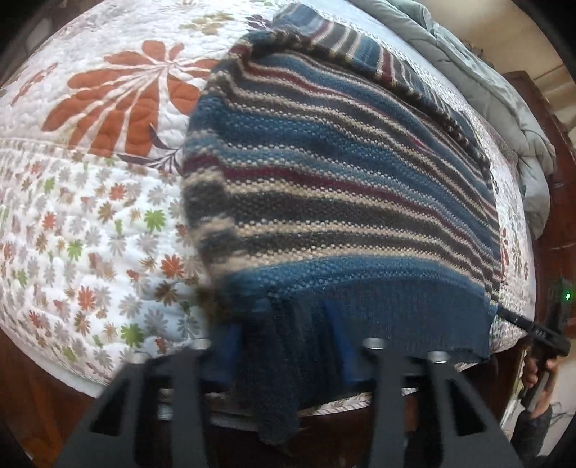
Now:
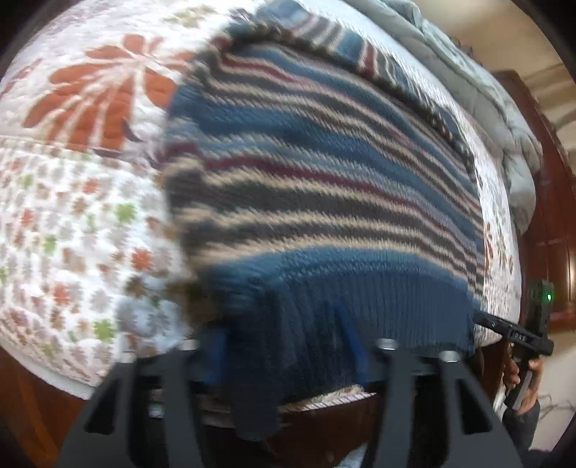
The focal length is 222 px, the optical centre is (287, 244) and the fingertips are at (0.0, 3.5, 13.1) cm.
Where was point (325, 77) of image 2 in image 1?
[345, 85]
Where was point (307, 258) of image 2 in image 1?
[333, 266]
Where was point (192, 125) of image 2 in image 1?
[213, 136]
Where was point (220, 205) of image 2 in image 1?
[242, 214]
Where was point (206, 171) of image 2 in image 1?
[226, 182]
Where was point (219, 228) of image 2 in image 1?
[238, 236]
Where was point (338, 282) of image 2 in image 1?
[362, 290]
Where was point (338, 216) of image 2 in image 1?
[363, 225]
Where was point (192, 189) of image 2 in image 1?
[211, 199]
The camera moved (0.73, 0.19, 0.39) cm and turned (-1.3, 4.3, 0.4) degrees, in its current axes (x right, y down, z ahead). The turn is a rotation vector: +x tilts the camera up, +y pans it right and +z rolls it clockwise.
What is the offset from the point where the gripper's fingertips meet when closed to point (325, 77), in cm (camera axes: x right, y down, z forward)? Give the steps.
Same point in image 1: (345, 85)
Lens distortion: too large to triangulate
Depth by eye ≈ 18.5 cm
Right of the camera ≈ 4.1 cm
Down from the camera ≈ -17.9 cm
From the fingertips = (right, down, depth) - fingertips = (4.1, -17.9, 18.5) - (0.0, 3.5, 13.1) = (4.1, -21.4, 5.4) cm
Between the fingers? no
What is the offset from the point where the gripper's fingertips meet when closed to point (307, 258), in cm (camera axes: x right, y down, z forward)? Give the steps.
Same point in image 1: (333, 266)
Lens distortion: small
Corrected for the turn = (333, 266) rotated by (1.3, -4.3, -0.4) degrees = (316, 260)
Parallax in x = 316 - 307 = 9 px, too small to triangulate
Depth by eye ≈ 14.2 cm
Right of the camera = (x - centre x) * depth / focal length = (307 - 287) * 14.2 / 222 = 1.3 cm
Down from the camera = (y - centre y) * depth / focal length = (258 - 244) * 14.2 / 222 = 0.9 cm
From the fingertips = (right, down, depth) - fingertips = (1.3, 0.9, 14.2) - (0.0, 3.5, 13.1) = (1.3, -2.6, 1.1) cm
Between the fingers? no
